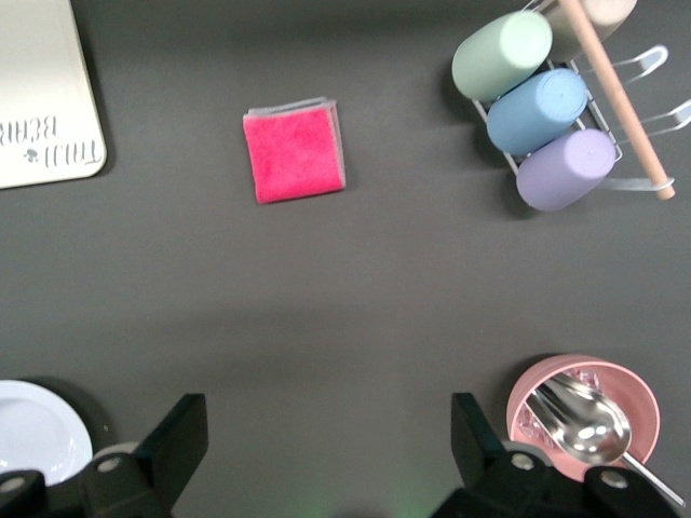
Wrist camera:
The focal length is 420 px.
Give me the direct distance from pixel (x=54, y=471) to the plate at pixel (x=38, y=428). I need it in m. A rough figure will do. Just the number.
0.07

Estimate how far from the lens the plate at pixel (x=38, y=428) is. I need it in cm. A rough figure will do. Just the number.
64

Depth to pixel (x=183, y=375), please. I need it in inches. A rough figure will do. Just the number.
25

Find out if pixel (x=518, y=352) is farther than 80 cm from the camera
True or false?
False.

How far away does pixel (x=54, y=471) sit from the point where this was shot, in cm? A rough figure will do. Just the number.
65

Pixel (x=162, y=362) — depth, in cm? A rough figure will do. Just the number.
63

